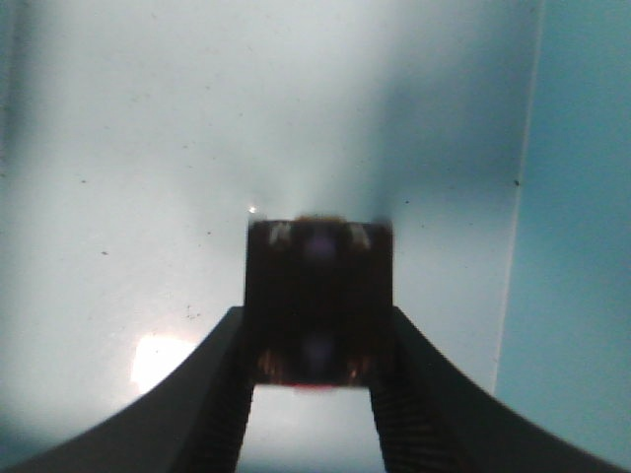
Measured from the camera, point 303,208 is 20.7 centimetres away.
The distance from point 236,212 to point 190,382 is 13.2 centimetres.
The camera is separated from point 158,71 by 20.4 centimetres.
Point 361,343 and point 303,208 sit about 11.7 centimetres from each other.
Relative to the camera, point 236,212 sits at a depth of 20.7 centimetres.
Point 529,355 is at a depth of 18.3 centimetres.
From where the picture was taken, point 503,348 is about 20.4 centimetres away.
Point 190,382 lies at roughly 7.9 centimetres from the camera.
